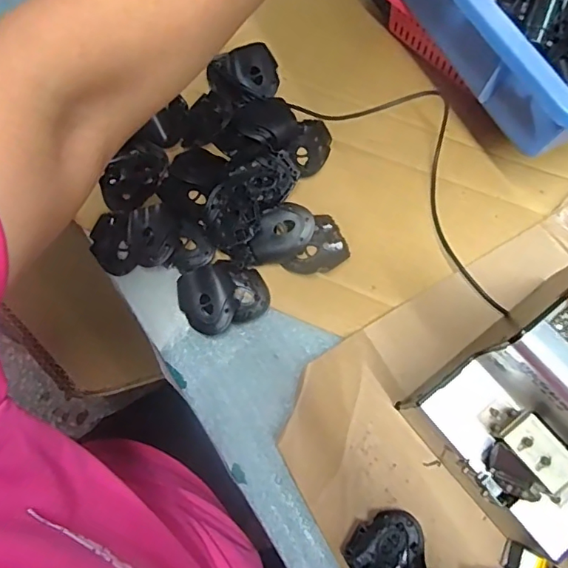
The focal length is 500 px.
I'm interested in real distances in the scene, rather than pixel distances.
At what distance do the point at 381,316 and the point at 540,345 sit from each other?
15.9 cm

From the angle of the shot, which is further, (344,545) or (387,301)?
(387,301)

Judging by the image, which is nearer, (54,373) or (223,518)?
(54,373)

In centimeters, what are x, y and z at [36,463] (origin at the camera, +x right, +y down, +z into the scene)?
(-11.7, 8.5, 23.2)

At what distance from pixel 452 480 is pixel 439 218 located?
0.227 metres

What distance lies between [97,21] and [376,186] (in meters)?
0.320

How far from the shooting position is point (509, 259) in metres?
0.467

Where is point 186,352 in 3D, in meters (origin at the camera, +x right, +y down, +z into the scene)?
(-0.088, 0.061, 0.447)

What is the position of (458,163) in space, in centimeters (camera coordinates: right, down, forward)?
(16.6, -11.5, 49.1)

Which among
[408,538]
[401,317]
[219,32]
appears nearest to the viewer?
[219,32]

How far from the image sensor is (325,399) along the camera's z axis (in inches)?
16.57

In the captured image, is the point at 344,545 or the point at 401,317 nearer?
the point at 344,545

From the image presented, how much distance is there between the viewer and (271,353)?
0.445 meters

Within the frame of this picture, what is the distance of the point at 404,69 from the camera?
21.54 inches

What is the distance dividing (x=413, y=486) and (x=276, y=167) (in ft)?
0.965

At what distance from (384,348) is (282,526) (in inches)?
6.60

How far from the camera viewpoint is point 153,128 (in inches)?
18.14

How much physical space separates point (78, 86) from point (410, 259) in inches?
12.95

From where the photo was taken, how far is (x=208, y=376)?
0.441 metres

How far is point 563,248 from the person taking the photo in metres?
0.466

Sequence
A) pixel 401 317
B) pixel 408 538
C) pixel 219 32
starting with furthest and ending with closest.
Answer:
pixel 401 317 → pixel 408 538 → pixel 219 32

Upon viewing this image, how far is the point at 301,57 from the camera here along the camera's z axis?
1.817 ft

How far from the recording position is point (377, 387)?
1.422 ft
